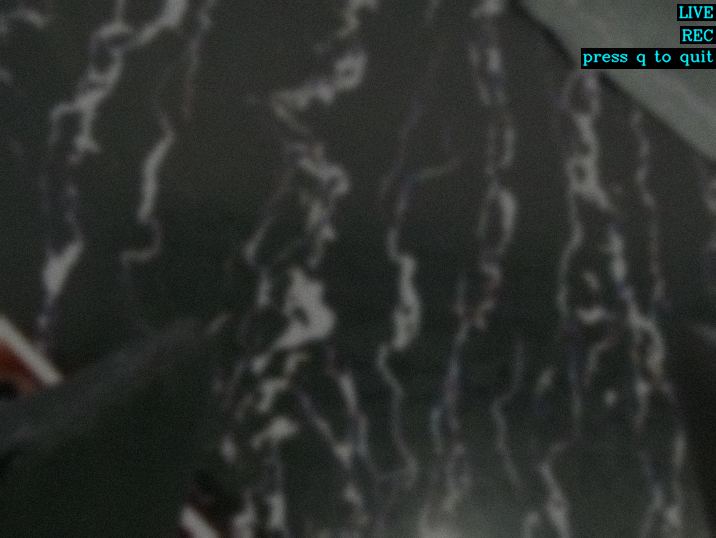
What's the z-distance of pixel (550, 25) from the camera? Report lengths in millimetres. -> about 489mm
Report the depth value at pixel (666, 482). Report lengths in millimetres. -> about 416mm
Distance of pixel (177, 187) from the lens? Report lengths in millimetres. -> about 433mm
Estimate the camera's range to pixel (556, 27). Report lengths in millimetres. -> about 488mm
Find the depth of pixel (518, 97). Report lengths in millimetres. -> about 475mm
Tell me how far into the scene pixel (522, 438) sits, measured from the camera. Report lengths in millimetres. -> about 414mm
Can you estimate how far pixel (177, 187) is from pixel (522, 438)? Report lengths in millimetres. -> about 228mm
